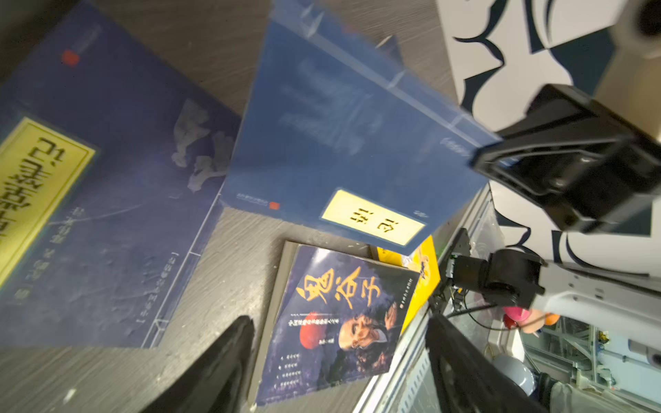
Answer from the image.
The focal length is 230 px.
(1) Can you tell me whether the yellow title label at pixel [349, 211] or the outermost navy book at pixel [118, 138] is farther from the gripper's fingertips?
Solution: the outermost navy book
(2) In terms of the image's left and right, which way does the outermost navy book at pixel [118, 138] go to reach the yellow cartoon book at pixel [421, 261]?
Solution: right
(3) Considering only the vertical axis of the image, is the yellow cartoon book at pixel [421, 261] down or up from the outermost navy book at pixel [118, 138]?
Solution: down
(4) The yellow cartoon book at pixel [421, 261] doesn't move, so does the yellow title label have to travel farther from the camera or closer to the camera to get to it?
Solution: farther
